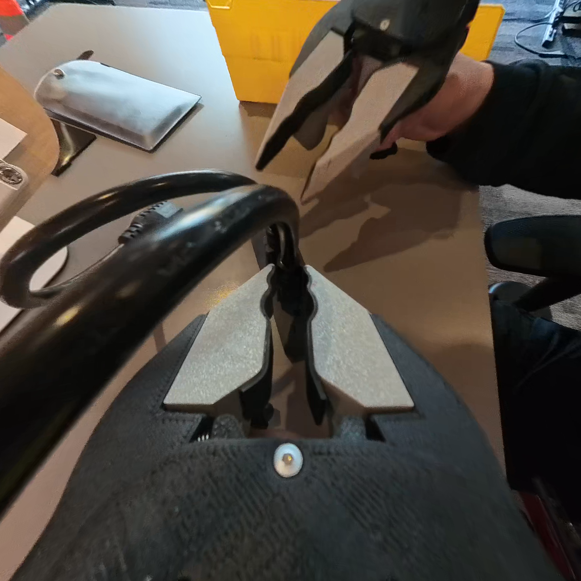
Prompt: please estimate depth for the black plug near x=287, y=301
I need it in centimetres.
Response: approx. 14.9 cm

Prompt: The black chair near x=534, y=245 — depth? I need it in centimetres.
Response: approx. 29.7 cm

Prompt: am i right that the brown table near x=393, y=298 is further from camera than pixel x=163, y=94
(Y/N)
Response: N

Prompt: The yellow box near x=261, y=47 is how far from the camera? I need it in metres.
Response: approx. 0.268 m

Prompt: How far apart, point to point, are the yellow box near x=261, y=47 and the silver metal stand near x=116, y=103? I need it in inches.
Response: approx. 8.3 in

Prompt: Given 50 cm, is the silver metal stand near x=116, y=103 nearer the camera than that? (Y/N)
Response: Y

